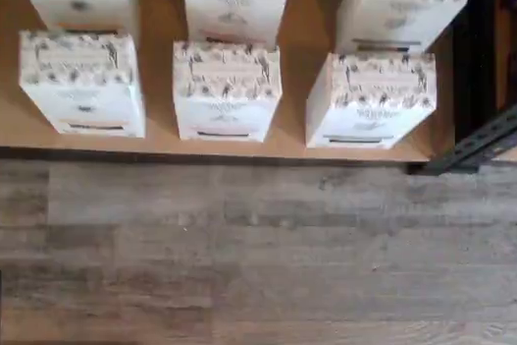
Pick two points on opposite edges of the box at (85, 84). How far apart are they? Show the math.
Physical span ≈ 13.2 cm
Endpoints: (20, 82), (140, 86)
Apparent span = sqrt((140 - 20)^2 + (86 - 82)^2) = 120 px
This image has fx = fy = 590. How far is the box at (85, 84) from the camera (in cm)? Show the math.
Distance from the camera = focal length * physical span / apparent span = 590 * 13.2 / 120 = 64.9 cm
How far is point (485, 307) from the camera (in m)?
0.90
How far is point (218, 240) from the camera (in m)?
0.89
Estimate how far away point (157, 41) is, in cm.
85.1
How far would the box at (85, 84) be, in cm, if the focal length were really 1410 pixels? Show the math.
Distance from the camera = focal length * physical span / apparent span = 1410 * 13.2 / 120 = 155.1 cm
